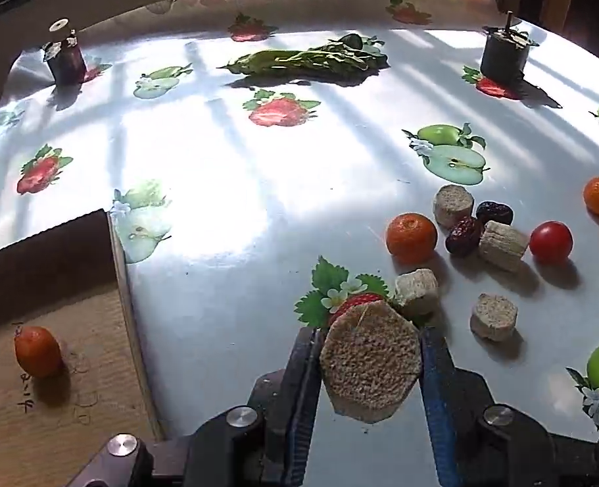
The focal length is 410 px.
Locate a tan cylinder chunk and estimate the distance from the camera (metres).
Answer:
[369, 363], 0.103 metres

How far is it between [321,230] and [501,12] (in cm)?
63.0

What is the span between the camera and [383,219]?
27.4 centimetres

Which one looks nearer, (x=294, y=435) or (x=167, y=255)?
(x=294, y=435)

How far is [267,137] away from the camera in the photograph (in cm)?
34.9

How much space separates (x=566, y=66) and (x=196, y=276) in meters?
0.538

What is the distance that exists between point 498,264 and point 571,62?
16.30 inches

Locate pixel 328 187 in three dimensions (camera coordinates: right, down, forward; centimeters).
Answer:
(2.1, -4.2, 30.0)

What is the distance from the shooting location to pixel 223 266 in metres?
0.258

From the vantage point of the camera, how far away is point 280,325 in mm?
227

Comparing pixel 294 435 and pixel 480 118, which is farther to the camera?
pixel 480 118

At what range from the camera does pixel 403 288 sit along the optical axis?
0.217 meters

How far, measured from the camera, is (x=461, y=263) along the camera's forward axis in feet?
0.802

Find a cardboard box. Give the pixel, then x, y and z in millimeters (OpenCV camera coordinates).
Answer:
(43, 382), at (-162, 84, 203)

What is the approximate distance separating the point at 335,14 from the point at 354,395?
609 mm

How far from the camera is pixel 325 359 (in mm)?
106

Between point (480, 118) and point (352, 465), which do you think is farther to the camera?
point (480, 118)

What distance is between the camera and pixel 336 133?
34.7 centimetres

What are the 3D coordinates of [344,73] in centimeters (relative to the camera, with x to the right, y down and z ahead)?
(4.6, -19.1, 42.5)
